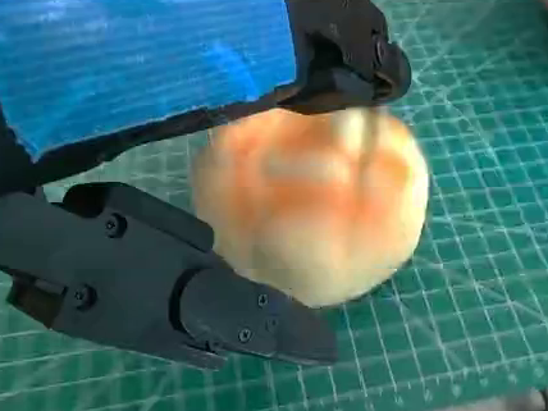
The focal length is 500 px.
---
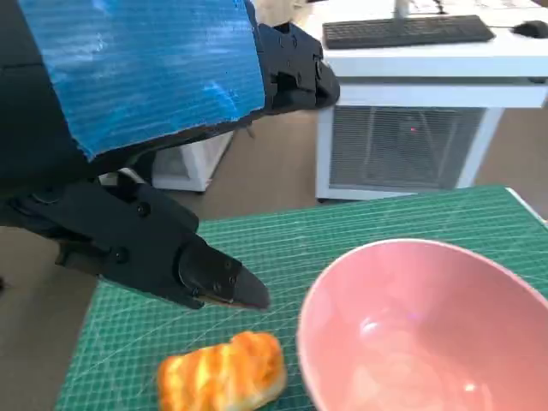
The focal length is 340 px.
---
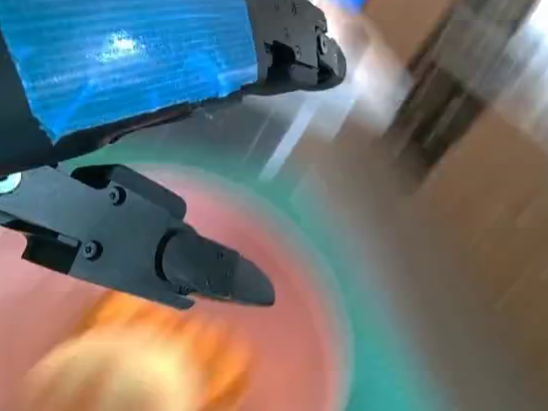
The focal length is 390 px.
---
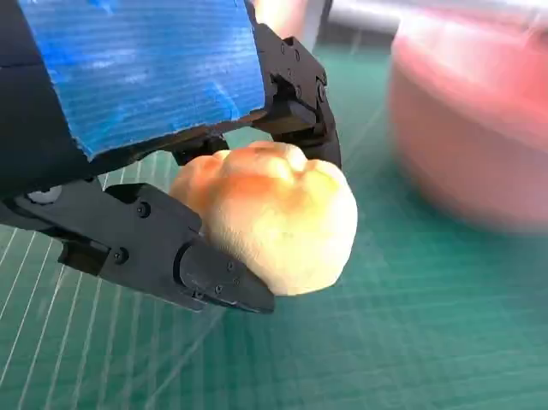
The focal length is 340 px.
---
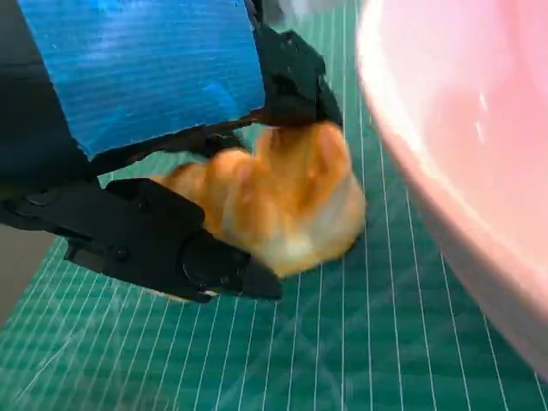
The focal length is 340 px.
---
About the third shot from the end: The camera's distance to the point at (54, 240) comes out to 7.7 cm.
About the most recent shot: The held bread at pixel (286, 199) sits 12.8 cm from the camera.
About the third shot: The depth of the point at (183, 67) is 6.6 cm.
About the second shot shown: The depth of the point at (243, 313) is 37.8 cm.
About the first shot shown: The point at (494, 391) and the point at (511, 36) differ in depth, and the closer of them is the point at (494, 391).
